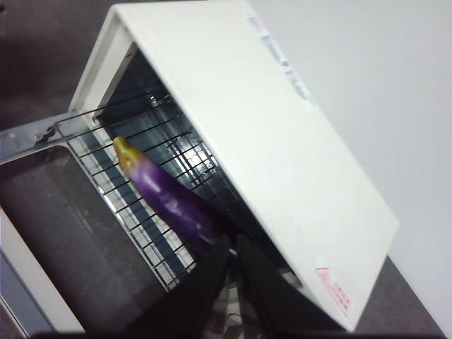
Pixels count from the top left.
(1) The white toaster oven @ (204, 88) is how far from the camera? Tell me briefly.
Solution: Around 29.3 centimetres.
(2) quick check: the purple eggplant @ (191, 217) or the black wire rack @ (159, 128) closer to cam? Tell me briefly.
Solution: The purple eggplant is in front.
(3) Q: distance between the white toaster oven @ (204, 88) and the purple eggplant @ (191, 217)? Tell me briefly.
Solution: About 12.4 centimetres, straight-line.
